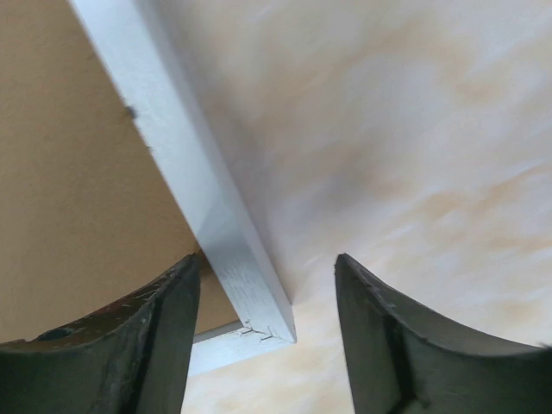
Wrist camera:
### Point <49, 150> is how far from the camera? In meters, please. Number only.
0.151

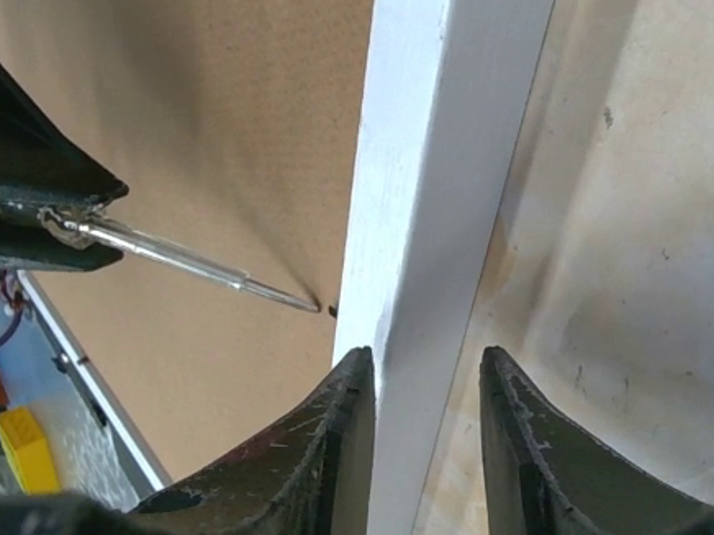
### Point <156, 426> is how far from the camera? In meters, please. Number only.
0.359

